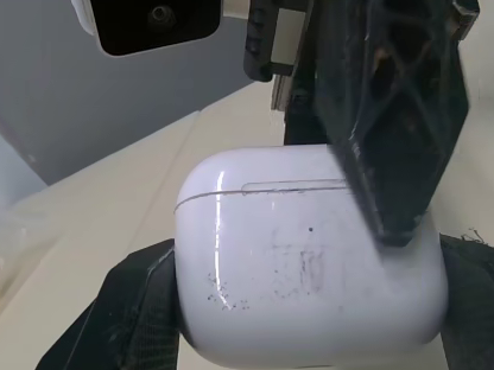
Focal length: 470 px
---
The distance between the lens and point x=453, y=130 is 0.074 m.
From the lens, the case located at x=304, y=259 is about 0.080 m away.
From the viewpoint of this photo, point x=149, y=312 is 0.073 m away.
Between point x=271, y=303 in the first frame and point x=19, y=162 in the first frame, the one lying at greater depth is point x=19, y=162 in the first frame.
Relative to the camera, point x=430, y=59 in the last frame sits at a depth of 0.074 m.
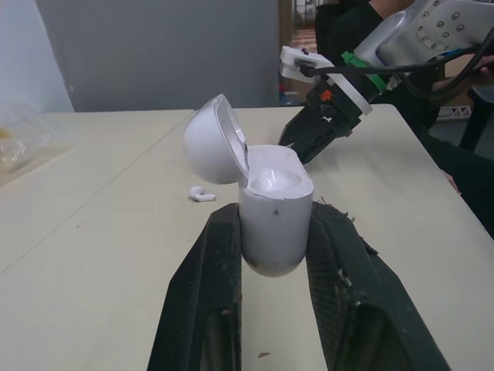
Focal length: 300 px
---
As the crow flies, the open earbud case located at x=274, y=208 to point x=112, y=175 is 0.366 m.
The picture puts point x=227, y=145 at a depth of 0.079 m.
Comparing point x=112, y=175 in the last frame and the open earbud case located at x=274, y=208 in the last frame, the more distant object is point x=112, y=175 in the last frame.
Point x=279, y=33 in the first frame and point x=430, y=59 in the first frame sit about 0.058 m from each other.
